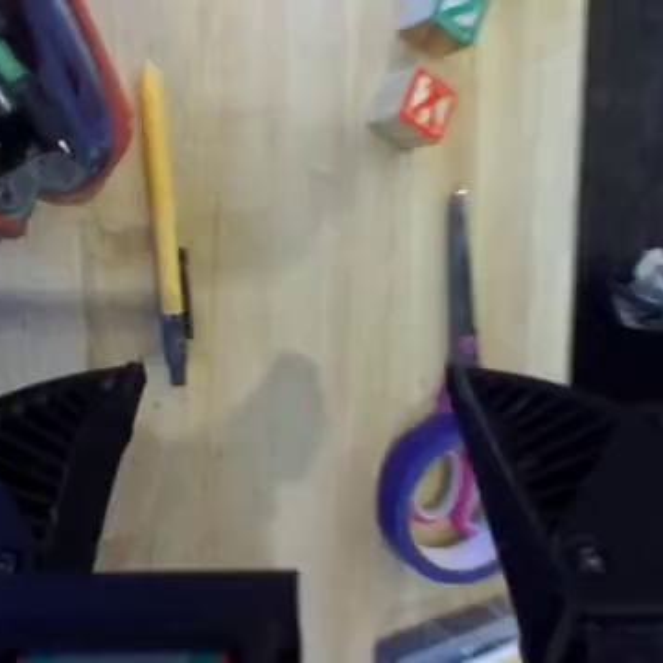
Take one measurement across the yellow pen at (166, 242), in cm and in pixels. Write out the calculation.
Physical size ≈ 14.8 cm
Endpoints: (149, 63), (181, 384)
Size in the image = √((181 - 149)² + (384 - 63)²) = 323 px
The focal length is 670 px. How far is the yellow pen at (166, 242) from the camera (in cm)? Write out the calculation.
Distance from the camera = focal length × physical size / size in the image = 670 × 14.8 / 323 = 30.7 cm
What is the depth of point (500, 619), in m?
0.419
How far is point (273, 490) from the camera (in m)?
0.359
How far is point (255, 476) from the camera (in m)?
0.353
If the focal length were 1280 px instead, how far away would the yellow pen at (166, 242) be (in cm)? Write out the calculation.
Distance from the camera = focal length × physical size / size in the image = 1280 × 14.8 / 323 = 58.7 cm
